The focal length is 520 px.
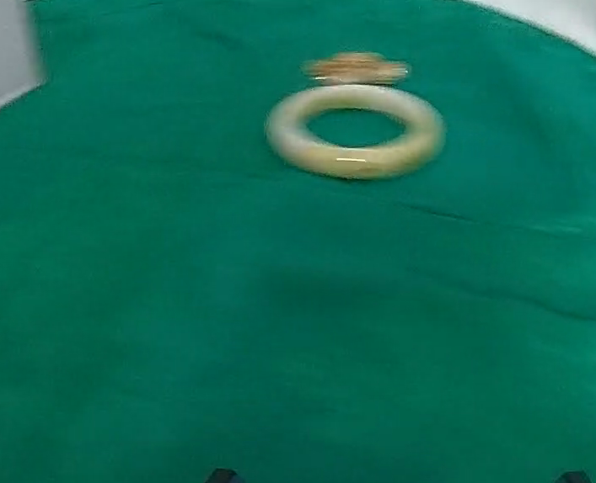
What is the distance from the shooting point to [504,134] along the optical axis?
25.1 centimetres

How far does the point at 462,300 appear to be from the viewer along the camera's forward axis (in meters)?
0.174

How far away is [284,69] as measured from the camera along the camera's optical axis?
324mm

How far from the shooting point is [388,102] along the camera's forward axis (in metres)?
0.268

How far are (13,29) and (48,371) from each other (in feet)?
0.884

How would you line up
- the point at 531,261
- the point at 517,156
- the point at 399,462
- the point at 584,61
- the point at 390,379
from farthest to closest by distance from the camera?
1. the point at 584,61
2. the point at 517,156
3. the point at 531,261
4. the point at 390,379
5. the point at 399,462

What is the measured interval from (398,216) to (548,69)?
207 mm

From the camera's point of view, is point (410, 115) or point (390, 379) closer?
point (390, 379)

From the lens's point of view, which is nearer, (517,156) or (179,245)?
(179,245)

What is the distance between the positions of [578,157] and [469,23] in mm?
197

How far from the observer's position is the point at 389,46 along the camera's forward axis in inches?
13.58

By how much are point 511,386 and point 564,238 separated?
0.080m

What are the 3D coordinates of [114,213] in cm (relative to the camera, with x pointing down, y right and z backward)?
(-1.5, -8.4, -22.5)

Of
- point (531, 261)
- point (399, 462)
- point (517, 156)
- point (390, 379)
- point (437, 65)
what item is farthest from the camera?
point (437, 65)

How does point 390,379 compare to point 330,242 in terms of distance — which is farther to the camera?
point 330,242

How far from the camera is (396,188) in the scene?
0.734 ft

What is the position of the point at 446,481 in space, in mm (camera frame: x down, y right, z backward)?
(66, 40, -126)

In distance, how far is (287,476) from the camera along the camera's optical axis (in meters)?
0.132

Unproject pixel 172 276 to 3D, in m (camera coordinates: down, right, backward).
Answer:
(0.012, -0.048, -0.192)

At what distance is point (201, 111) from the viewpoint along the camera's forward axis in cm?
28.9

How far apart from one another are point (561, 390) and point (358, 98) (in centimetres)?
18.8

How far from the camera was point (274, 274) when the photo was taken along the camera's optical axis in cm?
18.9
